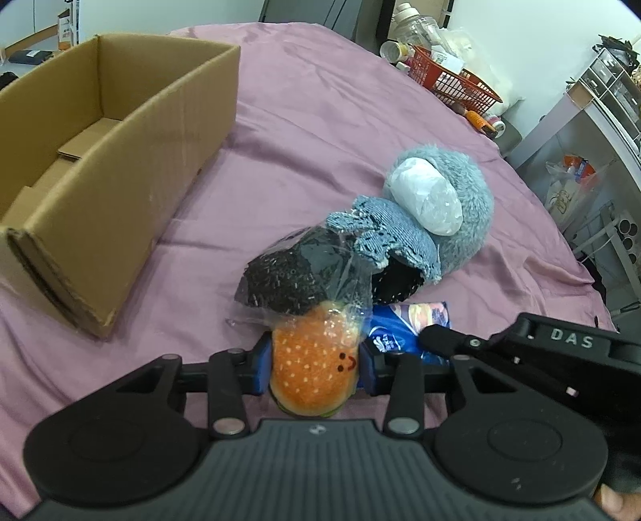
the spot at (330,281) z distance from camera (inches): 5
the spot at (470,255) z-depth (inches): 7
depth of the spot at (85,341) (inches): 5
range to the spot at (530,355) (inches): 4
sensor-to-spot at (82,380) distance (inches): 4
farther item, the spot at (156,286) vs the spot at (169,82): spot at (169,82)
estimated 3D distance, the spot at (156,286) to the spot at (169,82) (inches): 7
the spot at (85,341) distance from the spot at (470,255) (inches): 10
